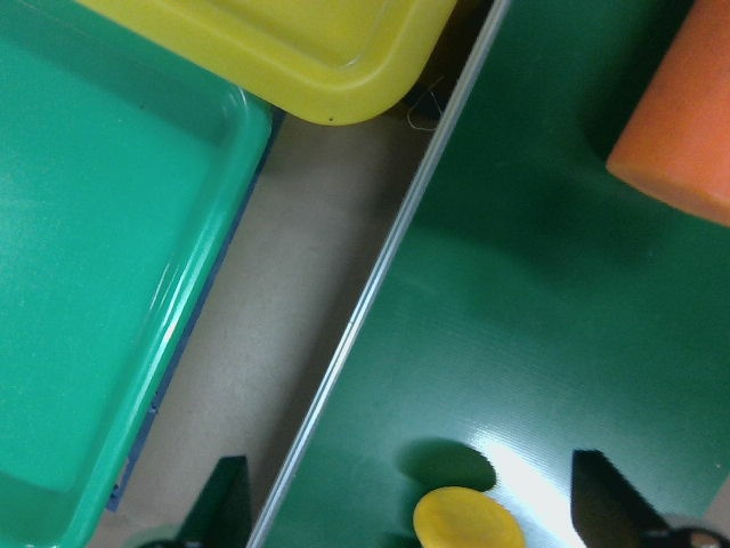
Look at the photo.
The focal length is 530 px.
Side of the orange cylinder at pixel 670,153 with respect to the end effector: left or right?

right

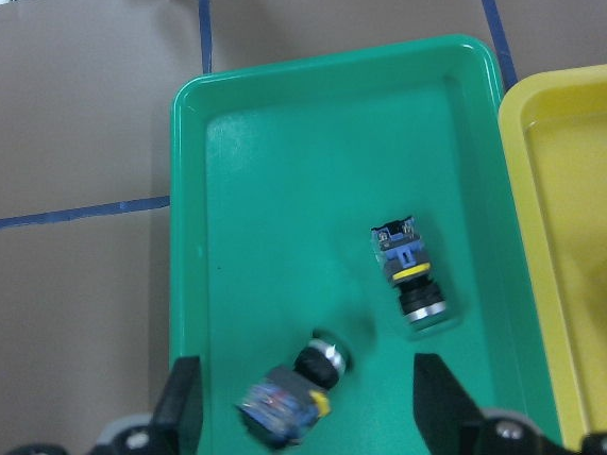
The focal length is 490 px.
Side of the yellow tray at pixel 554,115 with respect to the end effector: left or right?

right

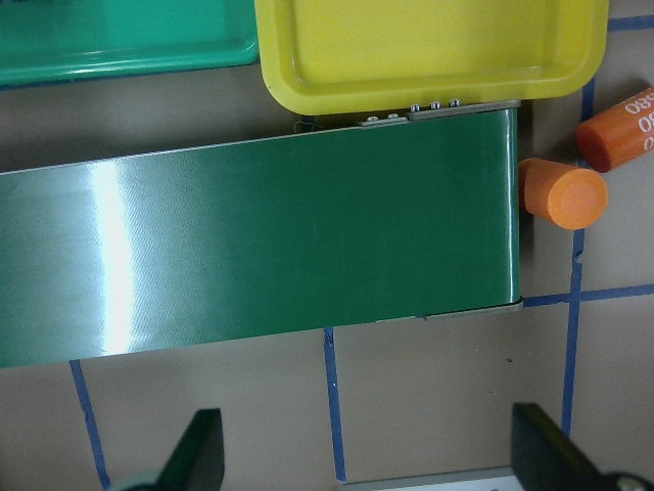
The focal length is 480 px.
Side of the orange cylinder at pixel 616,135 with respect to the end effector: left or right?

right

